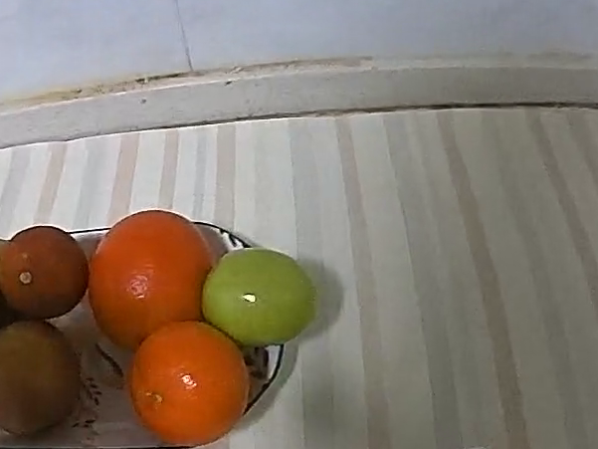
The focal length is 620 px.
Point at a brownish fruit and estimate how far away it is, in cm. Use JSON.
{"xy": [25, 370], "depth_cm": 33.3}
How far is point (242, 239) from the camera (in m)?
0.434
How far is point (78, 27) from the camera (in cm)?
43.7
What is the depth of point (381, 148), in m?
0.459
